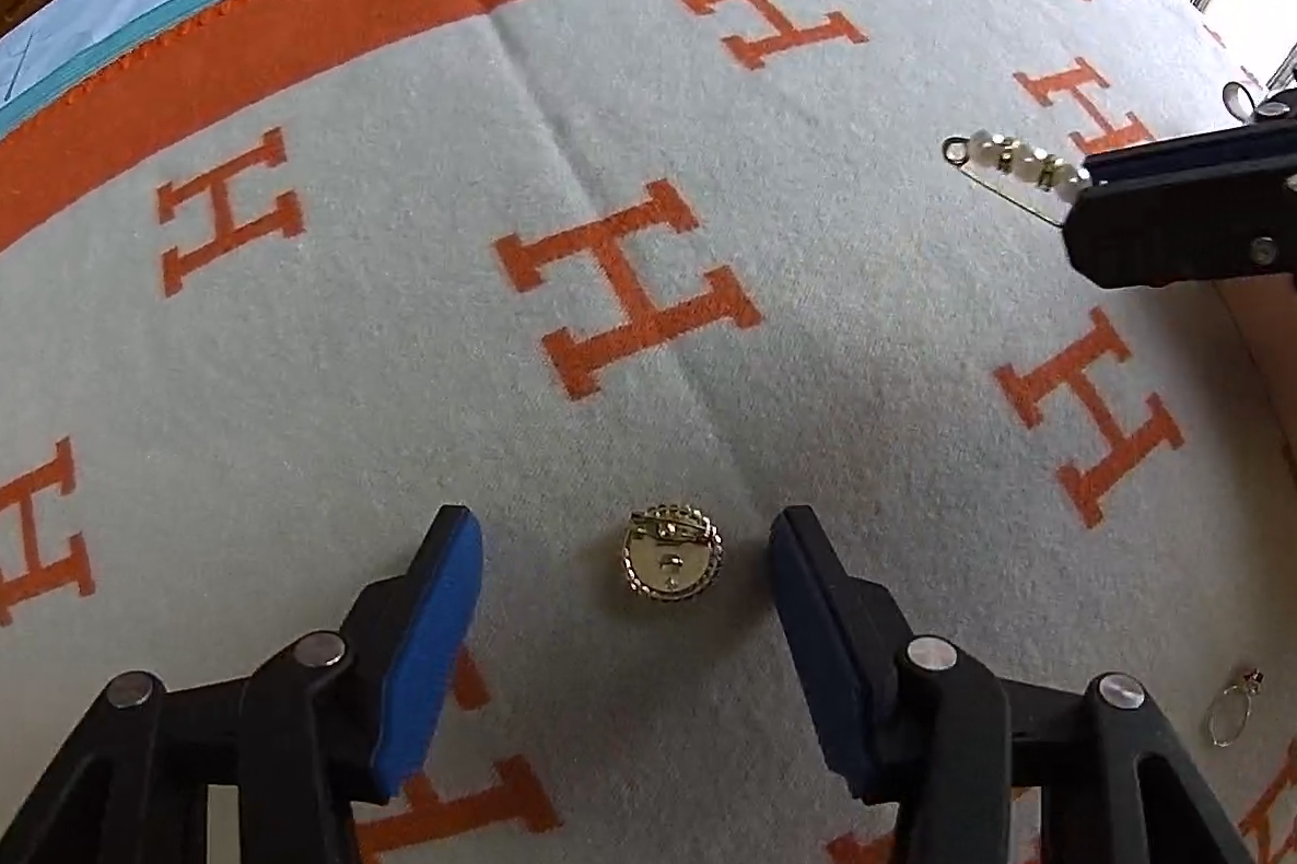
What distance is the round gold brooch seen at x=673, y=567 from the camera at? The camera is 0.120 m from the round gold brooch seen at x=673, y=567.
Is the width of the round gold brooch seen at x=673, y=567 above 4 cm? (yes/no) no
